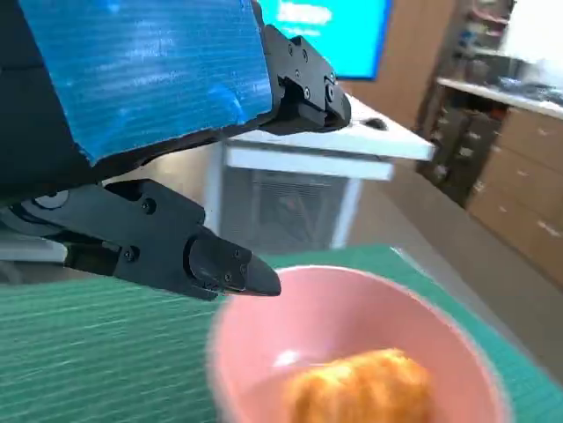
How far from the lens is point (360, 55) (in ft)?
3.74

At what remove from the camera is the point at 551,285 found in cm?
188.8

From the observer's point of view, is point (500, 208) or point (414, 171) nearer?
point (500, 208)

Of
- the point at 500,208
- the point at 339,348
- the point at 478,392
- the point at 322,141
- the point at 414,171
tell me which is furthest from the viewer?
the point at 414,171

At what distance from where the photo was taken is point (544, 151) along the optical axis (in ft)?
6.79

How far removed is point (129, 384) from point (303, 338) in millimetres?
153

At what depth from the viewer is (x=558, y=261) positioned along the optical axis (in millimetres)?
1951

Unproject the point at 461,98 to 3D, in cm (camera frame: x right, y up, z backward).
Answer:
(147.9, 94.2, -279.5)

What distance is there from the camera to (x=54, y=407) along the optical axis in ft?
0.86

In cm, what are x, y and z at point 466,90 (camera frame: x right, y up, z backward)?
(146.4, 96.8, -268.7)

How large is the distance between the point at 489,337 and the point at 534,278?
193.1 centimetres

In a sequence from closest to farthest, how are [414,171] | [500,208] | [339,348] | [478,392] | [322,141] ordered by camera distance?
[478,392]
[339,348]
[322,141]
[500,208]
[414,171]

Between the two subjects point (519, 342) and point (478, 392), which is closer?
point (478, 392)

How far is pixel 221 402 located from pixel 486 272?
200.6 centimetres

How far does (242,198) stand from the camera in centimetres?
132.4

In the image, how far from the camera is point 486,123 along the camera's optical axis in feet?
8.10

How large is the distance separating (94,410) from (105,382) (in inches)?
0.93

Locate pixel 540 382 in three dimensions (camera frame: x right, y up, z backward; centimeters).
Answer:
(26.9, -17.4, -35.3)

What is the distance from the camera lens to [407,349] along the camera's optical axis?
0.948 feet

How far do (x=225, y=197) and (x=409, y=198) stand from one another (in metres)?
1.81

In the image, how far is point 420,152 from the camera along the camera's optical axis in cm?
103.5

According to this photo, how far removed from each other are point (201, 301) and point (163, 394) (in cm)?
11.7

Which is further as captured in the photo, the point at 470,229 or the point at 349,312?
the point at 470,229
